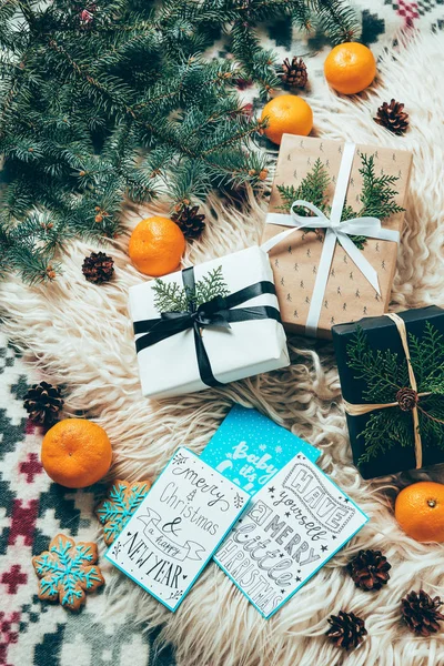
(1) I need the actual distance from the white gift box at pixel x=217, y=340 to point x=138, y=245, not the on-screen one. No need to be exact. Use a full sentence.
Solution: distance from the white gift box at pixel x=217, y=340 to point x=138, y=245 is roughly 14 cm
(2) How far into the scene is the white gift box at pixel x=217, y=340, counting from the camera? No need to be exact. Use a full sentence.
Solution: The depth of the white gift box at pixel x=217, y=340 is 93 cm.
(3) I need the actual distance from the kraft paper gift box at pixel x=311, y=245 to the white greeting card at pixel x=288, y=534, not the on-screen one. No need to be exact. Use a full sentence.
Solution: The 3D distance between the kraft paper gift box at pixel x=311, y=245 and the white greeting card at pixel x=288, y=534 comes to 30 cm.
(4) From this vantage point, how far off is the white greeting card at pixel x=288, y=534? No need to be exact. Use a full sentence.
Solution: The white greeting card at pixel x=288, y=534 lies at roughly 92 cm from the camera.
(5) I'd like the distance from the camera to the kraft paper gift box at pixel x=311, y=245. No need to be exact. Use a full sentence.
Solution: Relative to the camera, the kraft paper gift box at pixel x=311, y=245 sits at a depth of 95 cm.
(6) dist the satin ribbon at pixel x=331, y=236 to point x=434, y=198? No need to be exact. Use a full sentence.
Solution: The distance from the satin ribbon at pixel x=331, y=236 to point x=434, y=198 is 13 cm.
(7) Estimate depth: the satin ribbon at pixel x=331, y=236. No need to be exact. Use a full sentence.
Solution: Relative to the camera, the satin ribbon at pixel x=331, y=236 sits at a depth of 94 cm.
